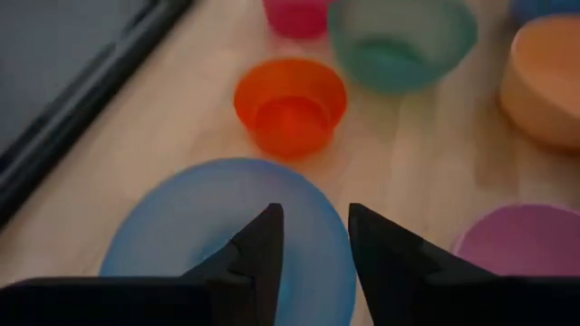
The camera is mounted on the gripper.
For the blue bowl near <186, 218> to line up with the gripper, a person would need to move it in this view to the right.
To get to the spot where the orange bowl near <291, 93> is, the blue bowl near <186, 218> should go, by the camera's axes, 77 millimeters to the right, 126 millimeters up and 138 millimeters forward.
For the blue bowl near <186, 218> to get to the teal bowl near <403, 40>, it must be dragged across the image to the right.
